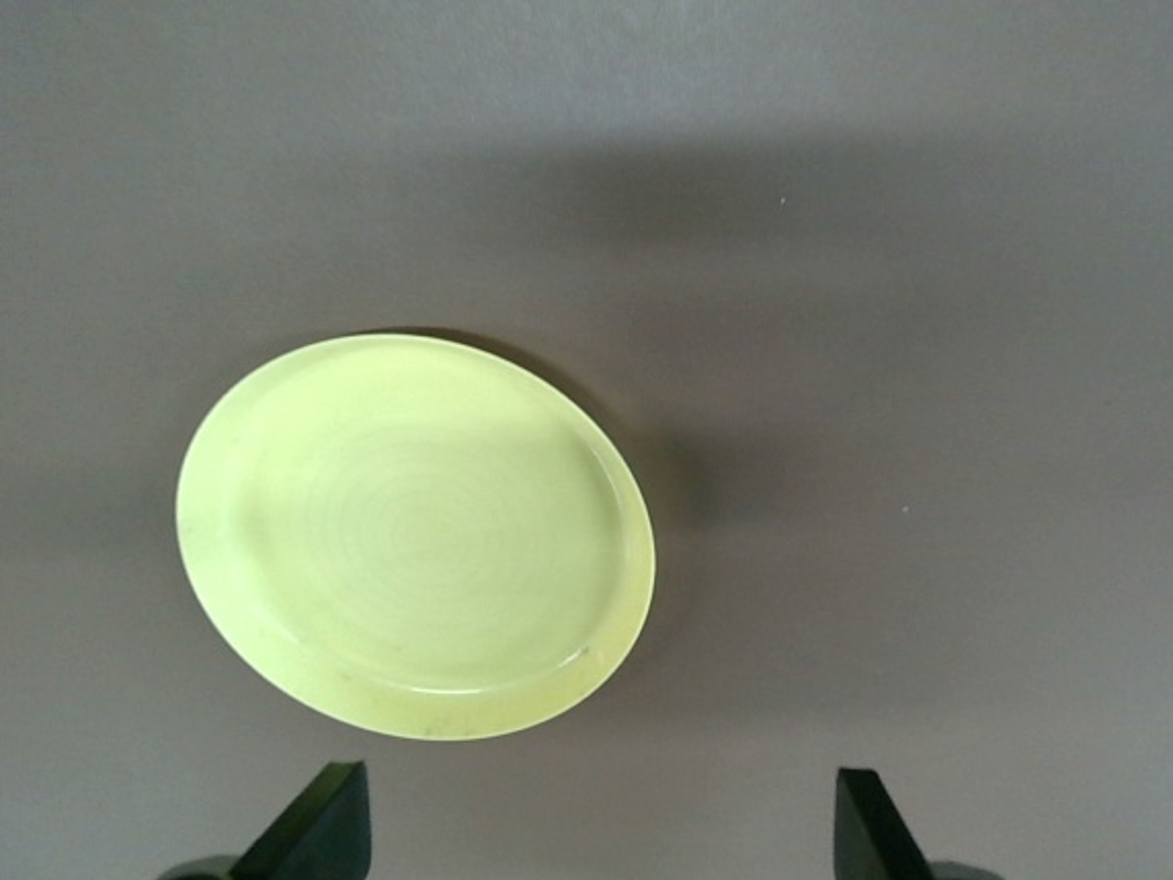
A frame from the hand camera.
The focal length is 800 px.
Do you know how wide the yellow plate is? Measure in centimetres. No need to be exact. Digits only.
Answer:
18
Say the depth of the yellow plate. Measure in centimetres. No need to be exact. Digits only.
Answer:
32
